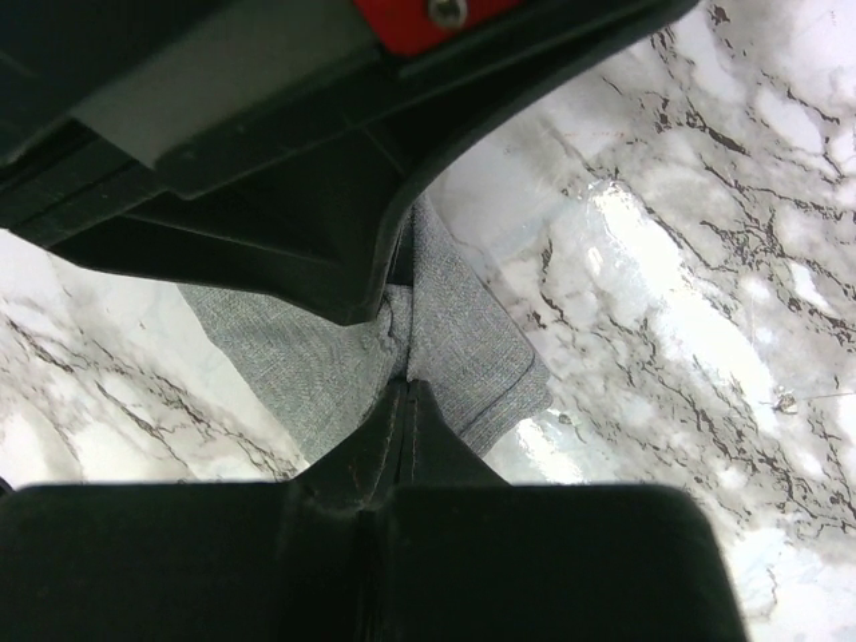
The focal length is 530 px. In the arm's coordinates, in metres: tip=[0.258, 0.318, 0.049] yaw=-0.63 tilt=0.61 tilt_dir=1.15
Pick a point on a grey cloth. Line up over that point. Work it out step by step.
Grey cloth: pixel (442, 333)
Where the gripper would land: (427, 354)
Error right in the picture ≈ 0.008 m
Error up in the picture ≈ 0.014 m
Picture right, in the arm's axes = (cos(yaw), sin(yaw)) = (cos(-0.63), sin(-0.63)) = (0.808, -0.589)
Picture up, in the arm's axes = (-sin(yaw), cos(yaw)) = (0.589, 0.808)
Move = error right × picture right + error up × picture up = 0.008 × (0.808, -0.589) + 0.014 × (0.589, 0.808) = (0.015, 0.007) m
Goal = tip + move = (0.258, 0.318) + (0.015, 0.007) = (0.273, 0.325) m
Distance to move = √(0.015² + 0.007²) = 0.017 m
Lined up to begin with (within 0.02 m)? 0.017 < 0.02, so yes
